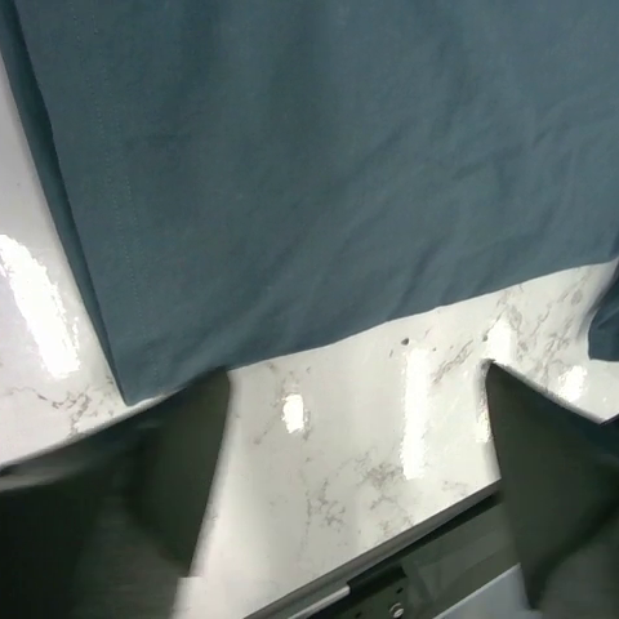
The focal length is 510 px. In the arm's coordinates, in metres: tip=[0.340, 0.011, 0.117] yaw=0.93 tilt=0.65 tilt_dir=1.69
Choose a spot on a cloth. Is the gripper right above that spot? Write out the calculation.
Cloth: at (276, 177)
Going straight down, the gripper lands at: (243, 264)
Offset right in the image ~ 0.019 m
Offset up in the image ~ 0.038 m
Image right, in the arm's axes = (cos(yaw), sin(yaw)) = (cos(0.93), sin(0.93)) = (0.598, 0.802)
Image up, in the arm's axes = (-sin(yaw), cos(yaw)) = (-0.802, 0.598)
Move = offset right * image right + offset up * image up = 0.019 * (0.598, 0.802) + 0.038 * (-0.802, 0.598) = (-0.019, 0.038) m
Goal = tip + move = (0.340, 0.011) + (-0.019, 0.038) = (0.321, 0.049) m
Length of the move = sqrt((-0.019)**2 + 0.038**2) = 0.042 m
Lined up (within 0.02 m)? 0.042 >= 0.02, so no
